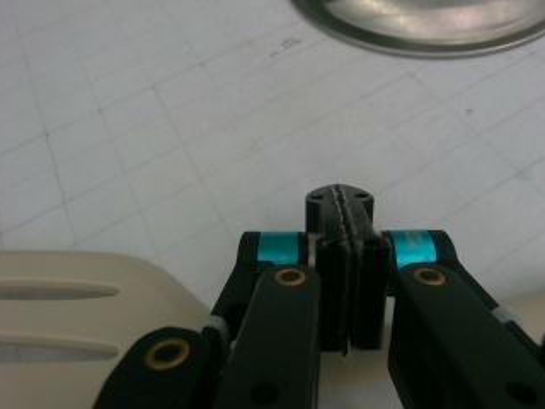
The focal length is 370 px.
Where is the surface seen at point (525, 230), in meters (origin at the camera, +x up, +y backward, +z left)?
(-0.008, -0.111, -0.080)

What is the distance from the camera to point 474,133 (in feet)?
0.430

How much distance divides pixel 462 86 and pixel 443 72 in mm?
10

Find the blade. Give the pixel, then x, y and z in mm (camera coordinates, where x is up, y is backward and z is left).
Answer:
(40,299), at (-27, -108, 65)

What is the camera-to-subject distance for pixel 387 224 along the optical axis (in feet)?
0.390

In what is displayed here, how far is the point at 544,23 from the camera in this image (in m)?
0.150

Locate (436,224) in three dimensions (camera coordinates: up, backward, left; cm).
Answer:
(-0.6, -11.6, -5.3)

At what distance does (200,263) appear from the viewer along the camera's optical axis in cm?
12.3

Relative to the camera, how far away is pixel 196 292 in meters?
0.108

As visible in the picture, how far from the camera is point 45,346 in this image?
10.0cm

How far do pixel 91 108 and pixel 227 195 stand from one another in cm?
8.1

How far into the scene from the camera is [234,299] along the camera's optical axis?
2.84 inches

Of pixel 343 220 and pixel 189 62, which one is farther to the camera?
pixel 189 62

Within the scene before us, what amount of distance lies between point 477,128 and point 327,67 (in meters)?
0.066

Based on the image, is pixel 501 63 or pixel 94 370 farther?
pixel 501 63

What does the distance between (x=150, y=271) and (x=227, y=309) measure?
0.051 meters

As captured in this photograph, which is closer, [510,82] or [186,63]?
[510,82]

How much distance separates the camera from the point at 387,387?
0.084m
